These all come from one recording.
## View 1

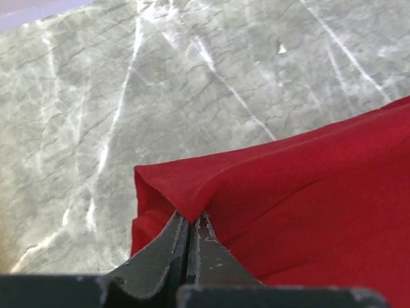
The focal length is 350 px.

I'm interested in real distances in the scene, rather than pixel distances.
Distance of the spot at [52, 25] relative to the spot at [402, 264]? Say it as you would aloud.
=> thirty-one centimetres
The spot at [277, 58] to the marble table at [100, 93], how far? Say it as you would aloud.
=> fourteen centimetres
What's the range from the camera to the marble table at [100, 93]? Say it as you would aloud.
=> twenty-five centimetres
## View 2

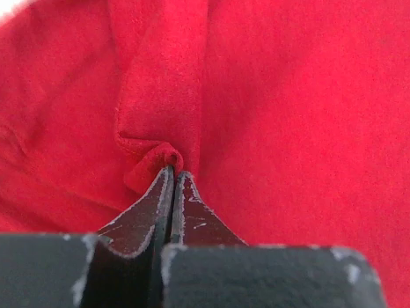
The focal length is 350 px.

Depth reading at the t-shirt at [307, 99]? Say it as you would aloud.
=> twenty-five centimetres
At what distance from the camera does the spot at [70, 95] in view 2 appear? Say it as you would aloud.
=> twenty-one centimetres
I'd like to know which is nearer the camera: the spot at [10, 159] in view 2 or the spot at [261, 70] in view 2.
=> the spot at [10, 159] in view 2
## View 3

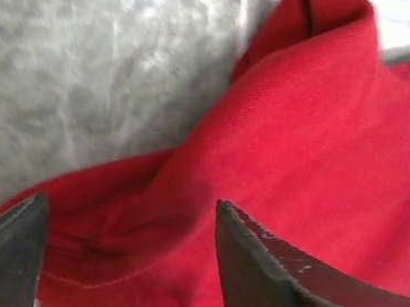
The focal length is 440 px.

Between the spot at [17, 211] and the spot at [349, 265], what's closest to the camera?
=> the spot at [17, 211]
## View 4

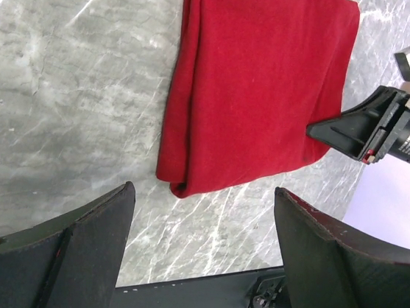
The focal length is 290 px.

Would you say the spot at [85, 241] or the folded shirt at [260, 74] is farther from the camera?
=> the folded shirt at [260, 74]
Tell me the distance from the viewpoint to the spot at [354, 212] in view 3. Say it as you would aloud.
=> thirty-one centimetres
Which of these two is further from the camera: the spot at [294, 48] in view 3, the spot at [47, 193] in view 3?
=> the spot at [294, 48] in view 3
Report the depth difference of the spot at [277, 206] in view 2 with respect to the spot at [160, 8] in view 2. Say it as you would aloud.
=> five centimetres
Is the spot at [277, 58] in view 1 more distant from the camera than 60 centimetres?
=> no
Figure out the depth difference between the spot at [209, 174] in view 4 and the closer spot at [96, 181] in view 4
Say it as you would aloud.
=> four centimetres
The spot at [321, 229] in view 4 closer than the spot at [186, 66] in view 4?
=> yes
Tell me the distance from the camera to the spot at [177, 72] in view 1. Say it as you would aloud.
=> twenty-seven centimetres
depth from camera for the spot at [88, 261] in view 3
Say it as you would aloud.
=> seventeen centimetres
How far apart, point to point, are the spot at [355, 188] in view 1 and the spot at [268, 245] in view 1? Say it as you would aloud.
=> eight centimetres
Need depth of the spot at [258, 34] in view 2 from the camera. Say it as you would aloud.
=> twenty-four centimetres
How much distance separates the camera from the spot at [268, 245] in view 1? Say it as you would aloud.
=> twenty-three centimetres
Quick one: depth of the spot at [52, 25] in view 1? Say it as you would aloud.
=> twenty-seven centimetres
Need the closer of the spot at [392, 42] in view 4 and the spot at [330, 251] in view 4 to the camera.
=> the spot at [330, 251] in view 4
